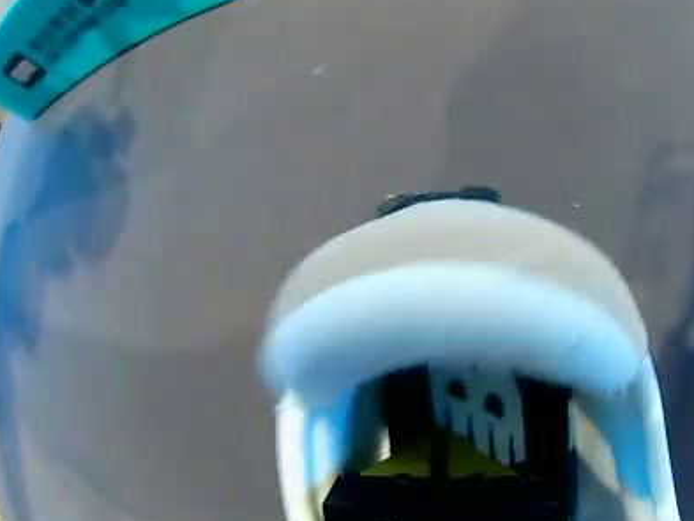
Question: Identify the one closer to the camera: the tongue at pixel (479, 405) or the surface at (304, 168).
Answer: the tongue at pixel (479, 405)

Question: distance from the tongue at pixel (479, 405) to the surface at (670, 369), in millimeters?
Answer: ~98 mm

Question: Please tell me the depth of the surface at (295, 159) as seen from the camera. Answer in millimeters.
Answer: ~177 mm

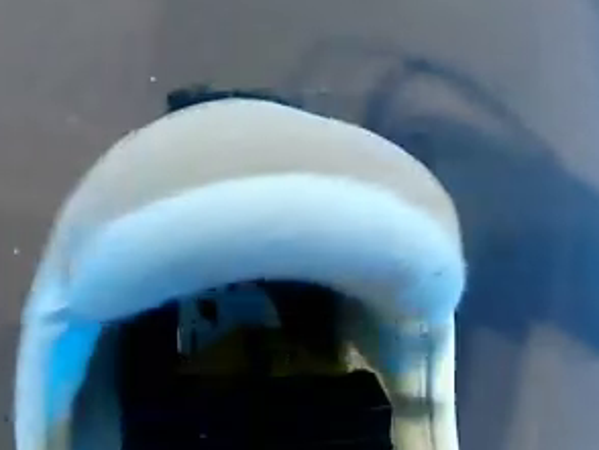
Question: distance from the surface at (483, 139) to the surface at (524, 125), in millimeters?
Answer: ~34 mm

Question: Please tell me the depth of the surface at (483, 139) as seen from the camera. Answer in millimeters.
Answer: ~189 mm

